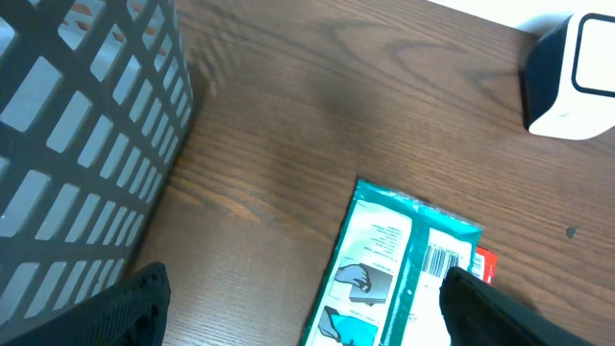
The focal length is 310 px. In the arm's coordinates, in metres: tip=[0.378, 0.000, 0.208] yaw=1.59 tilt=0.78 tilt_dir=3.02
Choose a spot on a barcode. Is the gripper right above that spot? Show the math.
Barcode: pixel (440, 258)
Spot straight below the gripper: (276, 278)
Error right in the image ~ 0.160 m
Error up in the image ~ 0.020 m
Image right, in the arm's axes = (cos(yaw), sin(yaw)) = (cos(1.59), sin(1.59)) = (-0.019, 1.000)
Image up, in the arm's axes = (-sin(yaw), cos(yaw)) = (-1.000, -0.019)
Move = error right * image right + error up * image up = 0.160 * (-0.019, 1.000) + 0.020 * (-1.000, -0.019) = (-0.023, 0.160) m
New position = tip + move = (0.378, 0.000) + (-0.023, 0.160) = (0.355, 0.160) m
Length of the move = sqrt((-0.023)**2 + 0.160**2) = 0.162 m
Lined up (within 0.02 m)? 0.162 >= 0.02, so no
